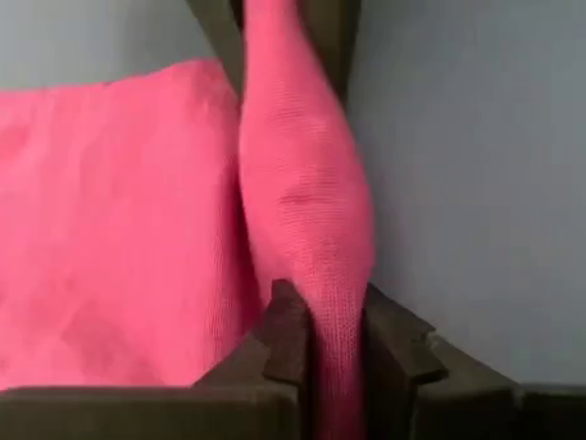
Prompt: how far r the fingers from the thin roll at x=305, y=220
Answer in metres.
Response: My estimate: 0.027 m.

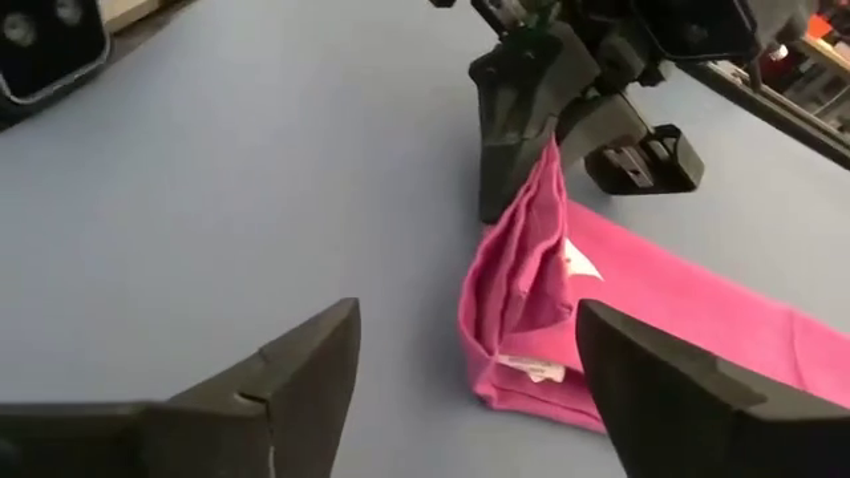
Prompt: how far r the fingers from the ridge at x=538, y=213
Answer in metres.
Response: My estimate: 0.075 m.

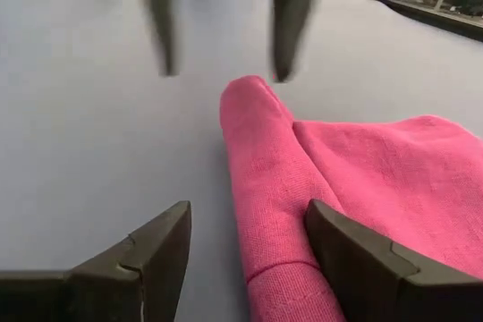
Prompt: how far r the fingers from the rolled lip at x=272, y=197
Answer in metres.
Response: My estimate: 0.009 m.

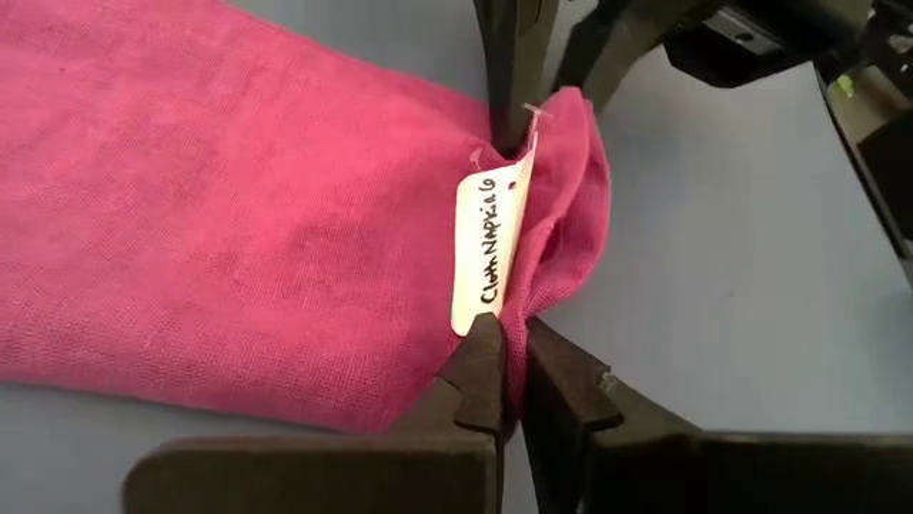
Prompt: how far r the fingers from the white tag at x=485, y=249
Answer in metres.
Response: My estimate: 0.024 m.

